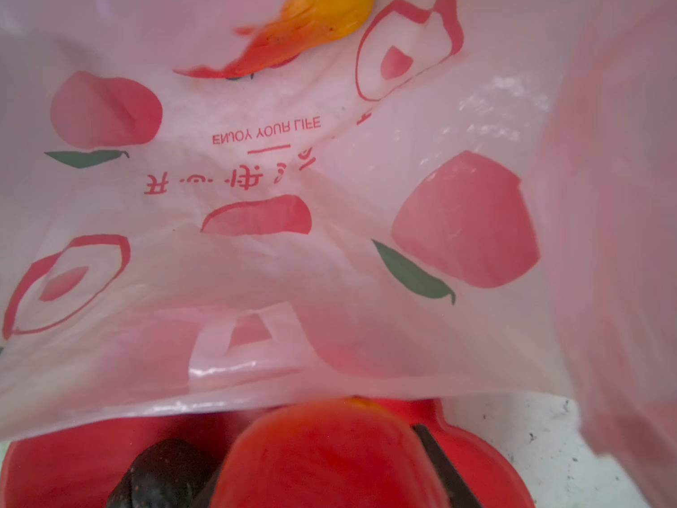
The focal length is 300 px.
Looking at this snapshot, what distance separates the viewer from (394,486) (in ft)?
0.213

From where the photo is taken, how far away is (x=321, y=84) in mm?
175

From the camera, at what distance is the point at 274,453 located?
7.0 centimetres

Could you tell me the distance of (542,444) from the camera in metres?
0.172

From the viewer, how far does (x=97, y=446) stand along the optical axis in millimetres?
158

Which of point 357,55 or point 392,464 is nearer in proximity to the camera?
point 392,464

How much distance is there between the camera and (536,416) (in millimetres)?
173

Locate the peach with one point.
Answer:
[333, 454]

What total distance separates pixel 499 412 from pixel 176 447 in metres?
0.185

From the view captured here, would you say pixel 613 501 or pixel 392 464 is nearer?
pixel 392 464

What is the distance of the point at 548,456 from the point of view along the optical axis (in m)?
0.172

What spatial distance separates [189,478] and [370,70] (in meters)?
0.222

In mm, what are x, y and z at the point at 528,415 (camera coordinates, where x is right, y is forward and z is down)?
(111, 173, 89)

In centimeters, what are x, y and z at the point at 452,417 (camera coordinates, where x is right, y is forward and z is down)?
(6.8, 17.5, 9.1)

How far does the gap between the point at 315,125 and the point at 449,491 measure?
165mm

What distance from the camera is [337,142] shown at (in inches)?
6.84
